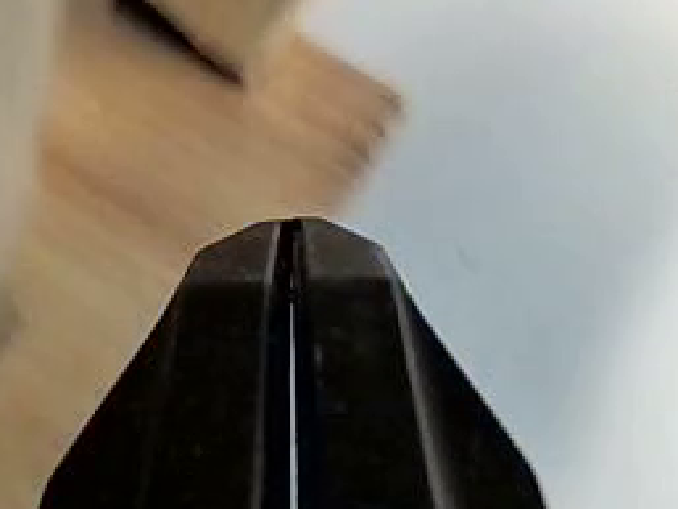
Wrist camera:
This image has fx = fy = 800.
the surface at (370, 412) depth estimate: 0.06 meters.
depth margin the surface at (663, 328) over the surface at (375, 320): 0.14 meters.
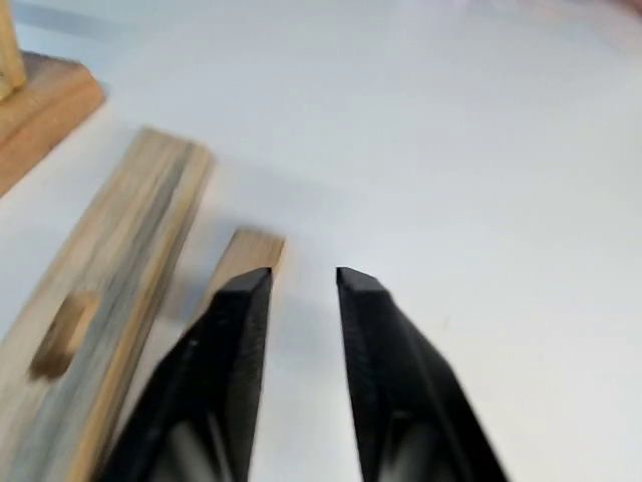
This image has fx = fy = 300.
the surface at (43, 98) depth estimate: 0.16 meters.
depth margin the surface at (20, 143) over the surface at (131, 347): 0.04 meters.
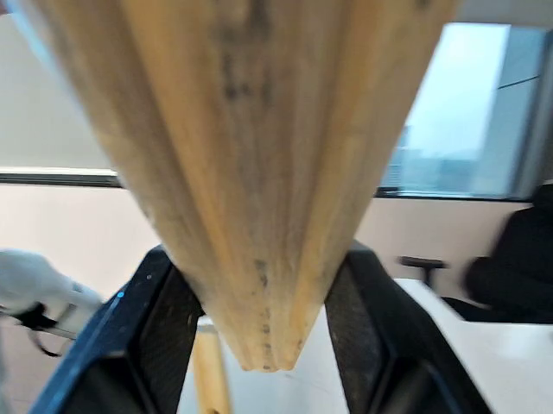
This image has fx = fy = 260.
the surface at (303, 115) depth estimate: 0.04 meters.
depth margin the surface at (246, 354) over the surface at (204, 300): 0.03 meters.
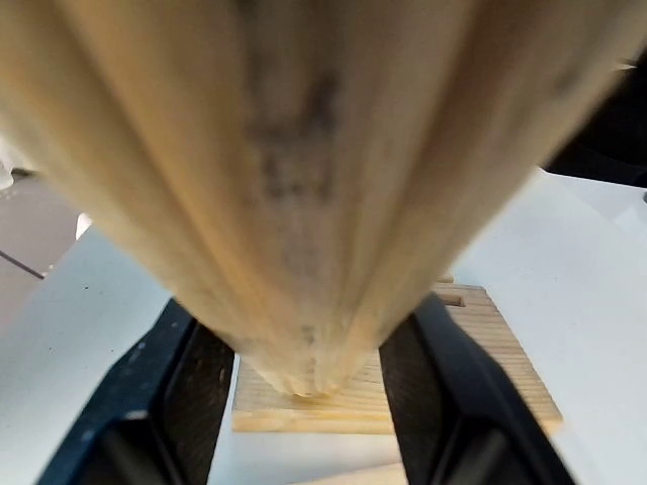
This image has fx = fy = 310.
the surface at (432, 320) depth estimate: 0.07 meters.
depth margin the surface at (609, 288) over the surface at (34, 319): 0.14 meters.
